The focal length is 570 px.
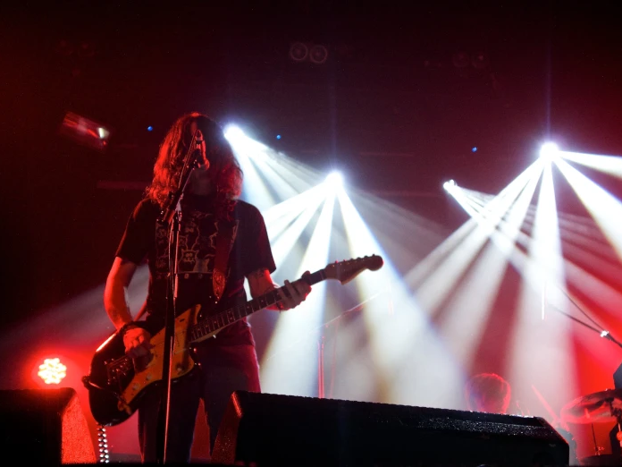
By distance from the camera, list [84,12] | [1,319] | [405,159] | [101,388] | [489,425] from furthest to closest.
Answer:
[405,159] → [1,319] → [84,12] → [101,388] → [489,425]

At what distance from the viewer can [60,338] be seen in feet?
22.6

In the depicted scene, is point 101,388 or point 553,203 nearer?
point 101,388

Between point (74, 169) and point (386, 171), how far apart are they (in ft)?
13.2

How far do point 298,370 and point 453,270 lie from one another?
8.87ft

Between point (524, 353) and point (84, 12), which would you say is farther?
point (524, 353)

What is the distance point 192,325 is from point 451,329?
605cm

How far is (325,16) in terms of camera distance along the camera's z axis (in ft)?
18.9

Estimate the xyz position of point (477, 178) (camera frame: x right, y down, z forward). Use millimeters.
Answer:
(2291, -756, 7960)

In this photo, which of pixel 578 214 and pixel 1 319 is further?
pixel 578 214

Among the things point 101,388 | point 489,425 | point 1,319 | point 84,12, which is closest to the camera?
point 489,425

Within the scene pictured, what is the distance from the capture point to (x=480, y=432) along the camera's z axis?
1599 millimetres

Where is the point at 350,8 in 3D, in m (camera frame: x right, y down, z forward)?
(0.39, -2.20, 5.65)

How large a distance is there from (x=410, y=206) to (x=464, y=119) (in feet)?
5.47

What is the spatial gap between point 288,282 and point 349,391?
5.07m

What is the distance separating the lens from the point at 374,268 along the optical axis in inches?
128

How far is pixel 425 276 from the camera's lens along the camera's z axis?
8.41 m

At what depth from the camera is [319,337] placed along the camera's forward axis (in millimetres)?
6402

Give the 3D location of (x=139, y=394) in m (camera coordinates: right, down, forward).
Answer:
(-0.85, 0.80, 2.84)

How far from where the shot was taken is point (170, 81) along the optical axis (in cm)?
628

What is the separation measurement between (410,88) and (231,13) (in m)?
2.21

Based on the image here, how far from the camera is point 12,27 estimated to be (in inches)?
211

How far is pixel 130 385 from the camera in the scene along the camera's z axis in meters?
2.87
